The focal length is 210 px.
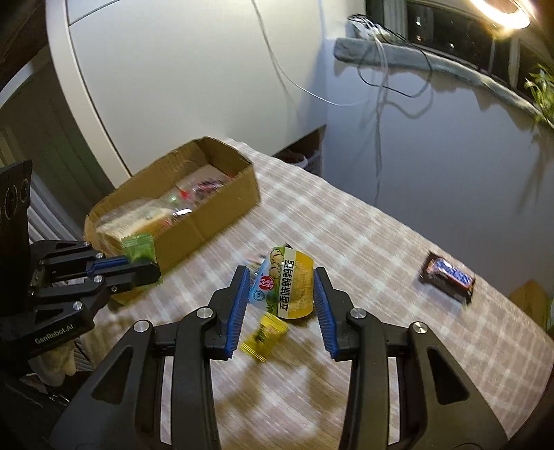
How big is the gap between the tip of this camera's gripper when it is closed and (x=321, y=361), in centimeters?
11.1

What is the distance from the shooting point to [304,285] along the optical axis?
0.112 meters

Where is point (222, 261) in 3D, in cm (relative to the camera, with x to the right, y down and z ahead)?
(-6.7, 5.3, 25.1)

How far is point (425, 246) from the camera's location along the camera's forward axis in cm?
22.3

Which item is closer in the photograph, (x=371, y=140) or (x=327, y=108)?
(x=371, y=140)

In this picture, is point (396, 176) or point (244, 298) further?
point (396, 176)

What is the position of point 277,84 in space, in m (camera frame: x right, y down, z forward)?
(-0.002, -0.357, 0.487)

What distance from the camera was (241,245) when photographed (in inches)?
10.37

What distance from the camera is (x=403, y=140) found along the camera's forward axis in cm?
52.8

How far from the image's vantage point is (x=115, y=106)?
25.7 cm

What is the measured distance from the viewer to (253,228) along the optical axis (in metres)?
0.279

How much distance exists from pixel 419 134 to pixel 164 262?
2.170ft

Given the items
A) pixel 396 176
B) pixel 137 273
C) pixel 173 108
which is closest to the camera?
pixel 137 273

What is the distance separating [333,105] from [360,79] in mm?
151

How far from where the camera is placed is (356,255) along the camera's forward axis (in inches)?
9.19

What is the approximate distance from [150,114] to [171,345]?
16.10 inches

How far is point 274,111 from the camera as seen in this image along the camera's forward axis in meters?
0.538

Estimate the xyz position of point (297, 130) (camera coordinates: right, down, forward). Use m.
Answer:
(0.063, -0.282, 0.641)

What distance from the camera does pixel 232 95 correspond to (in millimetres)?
424

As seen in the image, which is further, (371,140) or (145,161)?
(371,140)

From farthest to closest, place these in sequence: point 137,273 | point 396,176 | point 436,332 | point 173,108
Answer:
point 396,176 > point 173,108 > point 436,332 > point 137,273

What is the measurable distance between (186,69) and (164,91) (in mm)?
62

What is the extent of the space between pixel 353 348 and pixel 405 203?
0.733 meters

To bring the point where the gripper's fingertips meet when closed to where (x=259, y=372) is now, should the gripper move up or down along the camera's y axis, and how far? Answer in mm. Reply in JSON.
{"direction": "down", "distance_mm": 110}

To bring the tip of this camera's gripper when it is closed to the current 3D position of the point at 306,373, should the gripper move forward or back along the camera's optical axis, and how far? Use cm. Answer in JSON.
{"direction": "forward", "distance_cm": 3.0}

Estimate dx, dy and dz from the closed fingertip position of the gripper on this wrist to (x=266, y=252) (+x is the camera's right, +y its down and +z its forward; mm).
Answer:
(-15, 4, 123)

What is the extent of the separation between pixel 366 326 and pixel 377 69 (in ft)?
2.090
